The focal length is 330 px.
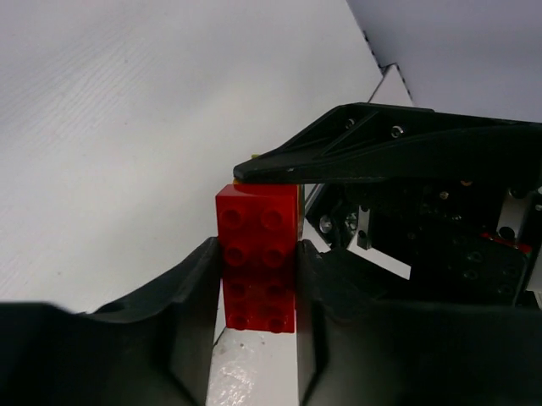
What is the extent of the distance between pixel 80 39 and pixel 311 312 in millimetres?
342

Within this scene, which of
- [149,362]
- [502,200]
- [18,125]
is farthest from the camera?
[18,125]

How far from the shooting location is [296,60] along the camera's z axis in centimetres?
48.3

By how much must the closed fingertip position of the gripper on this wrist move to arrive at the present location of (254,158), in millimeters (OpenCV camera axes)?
(-1, -41, 12)

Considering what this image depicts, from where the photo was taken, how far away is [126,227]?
0.334m

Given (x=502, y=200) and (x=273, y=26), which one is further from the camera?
(x=273, y=26)

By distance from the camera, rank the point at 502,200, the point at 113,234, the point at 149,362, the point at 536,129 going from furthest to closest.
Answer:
the point at 113,234 > the point at 502,200 > the point at 536,129 > the point at 149,362

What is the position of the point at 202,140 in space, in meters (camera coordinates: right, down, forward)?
(-0.076, -0.079, 0.387)

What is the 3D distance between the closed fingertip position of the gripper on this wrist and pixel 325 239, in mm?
380

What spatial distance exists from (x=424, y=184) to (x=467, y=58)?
55.2 cm

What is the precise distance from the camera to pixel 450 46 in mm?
576

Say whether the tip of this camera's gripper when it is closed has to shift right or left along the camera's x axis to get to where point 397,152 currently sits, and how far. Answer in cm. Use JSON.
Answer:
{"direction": "right", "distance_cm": 5.9}

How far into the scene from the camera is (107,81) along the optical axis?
0.319m

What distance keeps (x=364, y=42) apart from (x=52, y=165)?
539 millimetres

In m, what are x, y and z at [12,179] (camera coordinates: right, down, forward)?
(-0.213, -0.024, 0.273)

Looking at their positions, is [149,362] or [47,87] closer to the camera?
[149,362]

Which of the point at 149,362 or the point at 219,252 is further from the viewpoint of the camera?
the point at 219,252

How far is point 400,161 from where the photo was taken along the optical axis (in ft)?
0.447

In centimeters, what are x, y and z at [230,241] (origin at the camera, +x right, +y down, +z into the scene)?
(-1.5, 1.4, 13.6)

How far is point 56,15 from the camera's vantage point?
0.290 m

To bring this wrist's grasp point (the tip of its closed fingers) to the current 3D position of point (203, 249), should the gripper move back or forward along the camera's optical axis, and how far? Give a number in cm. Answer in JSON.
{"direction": "back", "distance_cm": 2.2}

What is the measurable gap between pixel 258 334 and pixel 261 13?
430mm

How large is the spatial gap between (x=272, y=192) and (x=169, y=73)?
28.7cm

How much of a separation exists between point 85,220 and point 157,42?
0.654 ft

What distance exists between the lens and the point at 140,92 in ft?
1.113

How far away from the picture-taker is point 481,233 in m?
0.155

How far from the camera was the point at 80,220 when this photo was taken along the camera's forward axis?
30.7 cm
